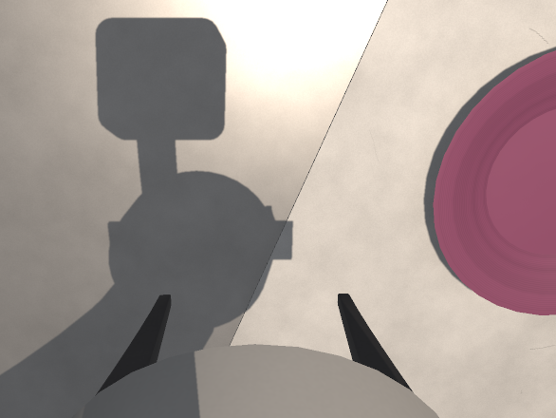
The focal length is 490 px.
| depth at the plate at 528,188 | 325 millimetres |
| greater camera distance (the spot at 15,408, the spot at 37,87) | the spot at 15,408 |
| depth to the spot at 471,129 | 295 millimetres |
